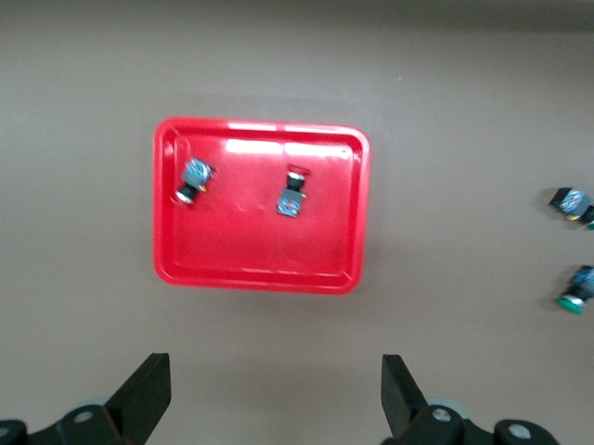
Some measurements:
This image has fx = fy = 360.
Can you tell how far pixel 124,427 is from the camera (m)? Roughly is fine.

0.11 meters

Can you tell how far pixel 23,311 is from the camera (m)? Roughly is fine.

0.61 meters

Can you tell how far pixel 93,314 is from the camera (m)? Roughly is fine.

0.61 meters

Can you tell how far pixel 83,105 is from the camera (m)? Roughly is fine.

0.56 meters

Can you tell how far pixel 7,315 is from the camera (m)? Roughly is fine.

0.61 meters

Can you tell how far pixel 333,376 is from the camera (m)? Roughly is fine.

0.62 meters

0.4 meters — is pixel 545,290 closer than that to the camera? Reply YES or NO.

NO

